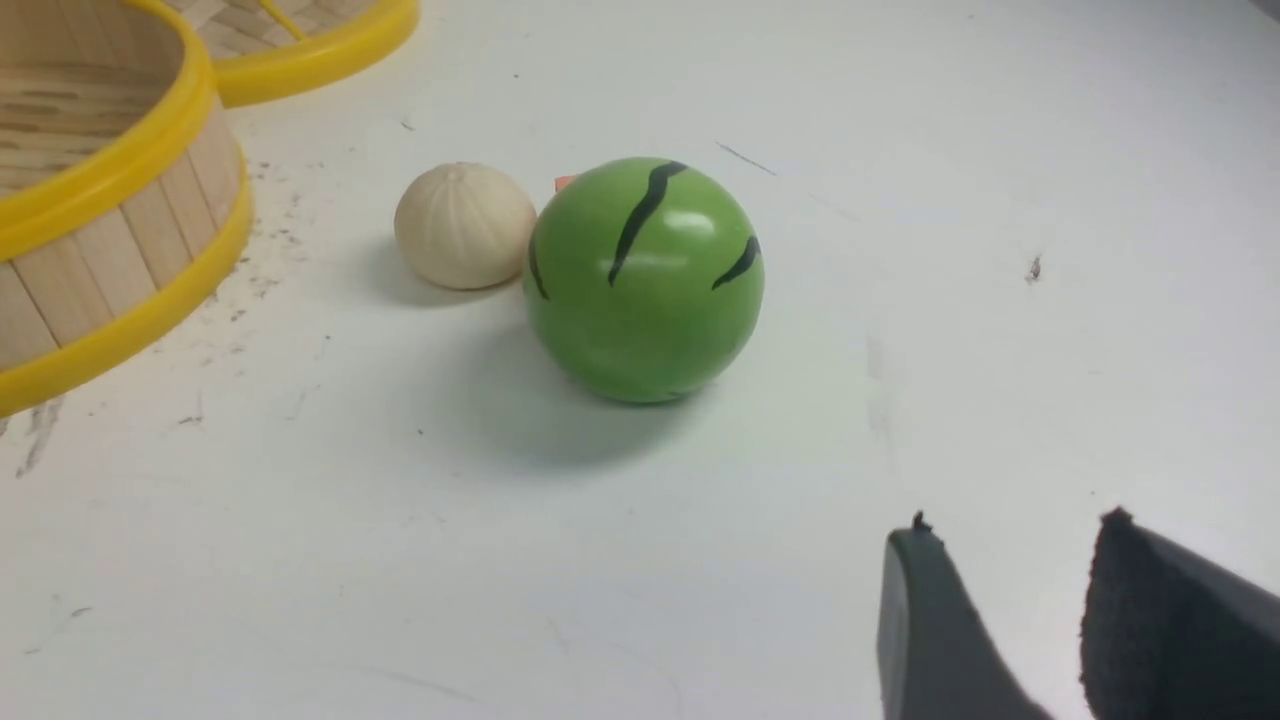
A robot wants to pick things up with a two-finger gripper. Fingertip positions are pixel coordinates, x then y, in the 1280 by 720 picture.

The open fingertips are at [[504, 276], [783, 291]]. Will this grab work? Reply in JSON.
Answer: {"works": true}

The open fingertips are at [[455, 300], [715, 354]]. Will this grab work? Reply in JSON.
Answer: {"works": false, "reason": "slips"}

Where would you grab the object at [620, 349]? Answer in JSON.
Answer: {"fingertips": [[499, 279], [787, 285]]}

